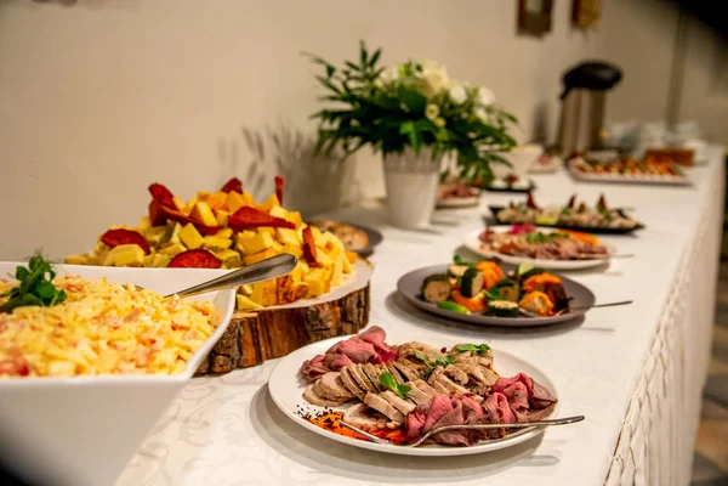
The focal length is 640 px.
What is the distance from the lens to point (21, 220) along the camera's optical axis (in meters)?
1.03

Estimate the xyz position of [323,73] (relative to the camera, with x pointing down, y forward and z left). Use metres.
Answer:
(-0.46, 1.75, 0.11)

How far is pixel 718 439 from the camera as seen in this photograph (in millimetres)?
2184

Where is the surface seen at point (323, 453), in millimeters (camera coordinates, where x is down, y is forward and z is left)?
(215, 658, 41)

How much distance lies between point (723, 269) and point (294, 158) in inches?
146

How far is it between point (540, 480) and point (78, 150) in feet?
2.95

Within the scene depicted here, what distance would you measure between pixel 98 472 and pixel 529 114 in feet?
11.8

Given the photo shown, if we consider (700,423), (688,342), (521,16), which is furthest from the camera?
(521,16)

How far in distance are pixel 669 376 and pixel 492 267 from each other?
0.36 m

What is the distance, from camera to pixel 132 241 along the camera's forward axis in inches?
36.1

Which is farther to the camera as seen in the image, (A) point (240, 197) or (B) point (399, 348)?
(A) point (240, 197)

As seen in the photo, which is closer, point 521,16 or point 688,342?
point 688,342

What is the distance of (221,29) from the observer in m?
1.38

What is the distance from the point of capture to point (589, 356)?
3.00ft

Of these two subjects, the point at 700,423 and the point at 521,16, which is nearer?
the point at 700,423

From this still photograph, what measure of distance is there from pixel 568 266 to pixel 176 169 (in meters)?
0.82

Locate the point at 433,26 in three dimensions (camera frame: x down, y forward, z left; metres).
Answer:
(-0.78, 2.32, -0.25)

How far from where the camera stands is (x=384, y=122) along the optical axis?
1.48 metres

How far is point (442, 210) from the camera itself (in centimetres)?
194

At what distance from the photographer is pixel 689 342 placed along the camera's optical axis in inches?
63.1

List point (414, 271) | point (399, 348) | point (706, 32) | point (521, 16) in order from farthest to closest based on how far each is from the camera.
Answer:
point (706, 32), point (521, 16), point (414, 271), point (399, 348)

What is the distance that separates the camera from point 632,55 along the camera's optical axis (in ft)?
19.8

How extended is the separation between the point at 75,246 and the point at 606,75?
321 cm
